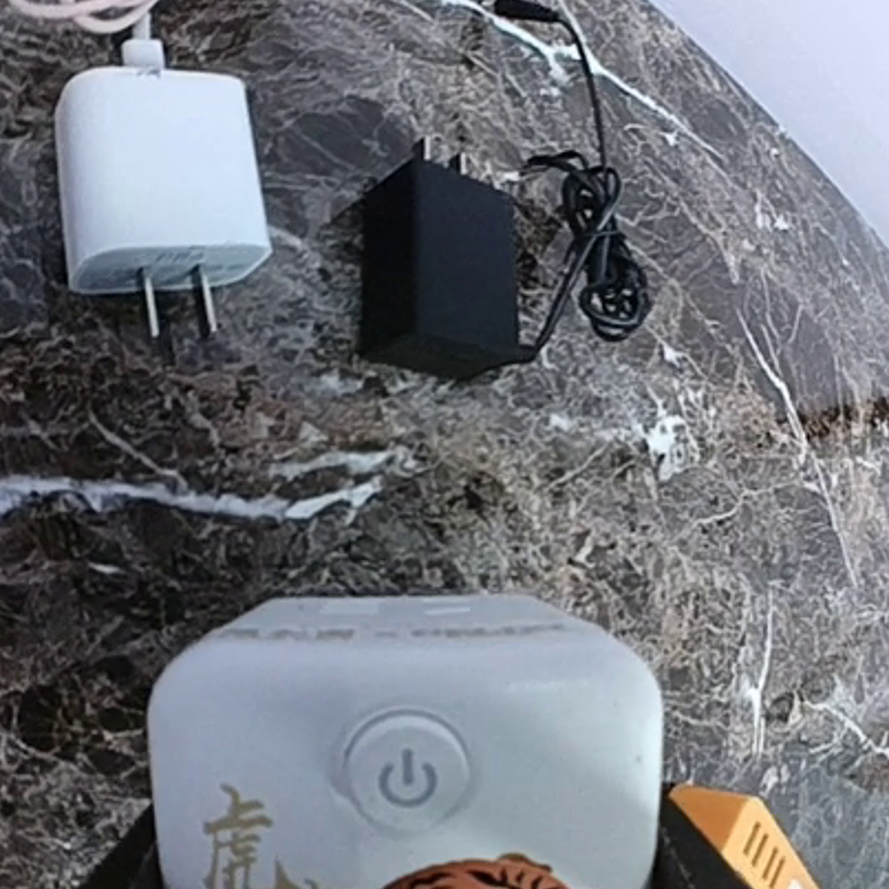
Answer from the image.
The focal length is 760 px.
Operator: If you rotated the image a half turn, which side of the white cube adapter at (395, 777) would the white plug be on, left or right?
Robot: right
Operator: In a copy of this image mirrored top-to-bottom, is the white cube adapter at (395, 777) to the left or right of the white plug?
Robot: right
Operator: Suppose someone stood far beyond both objects, looking straight back toward the camera. Which would be farther from them, the white cube adapter at (395, 777) or the black adapter at (440, 230)?
Robot: the white cube adapter
Operator: If this photo were turned upside down, which would then appear lower in it: the white cube adapter at (395, 777) or the white plug?
Robot: the white plug
